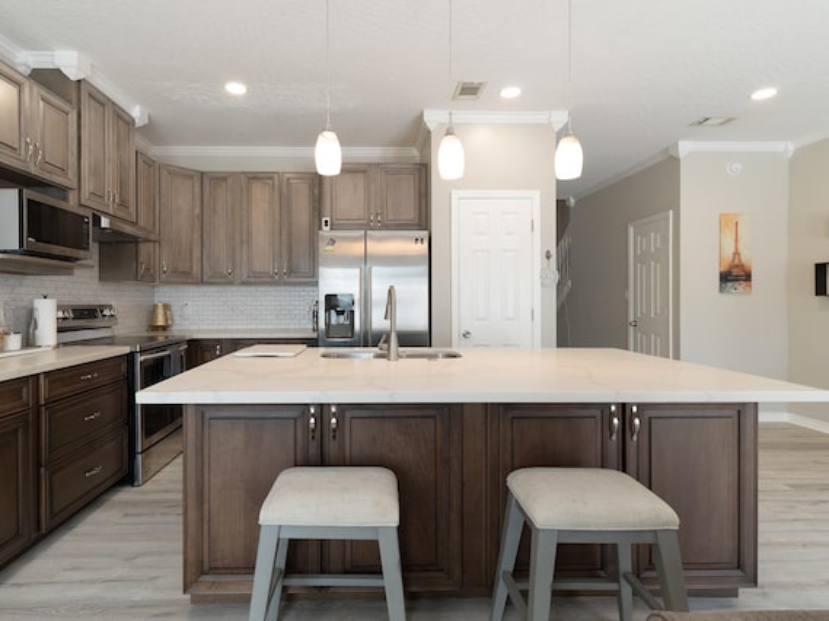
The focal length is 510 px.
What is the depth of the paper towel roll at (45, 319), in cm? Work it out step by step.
Endpoints: (45, 297), (45, 347)
Real size: about 29.5 cm
Apparent size = 347 - 297 = 50 px
Depth = focal length * real size / apparent size = 510 * 29.5 / 50 = 300.9 cm
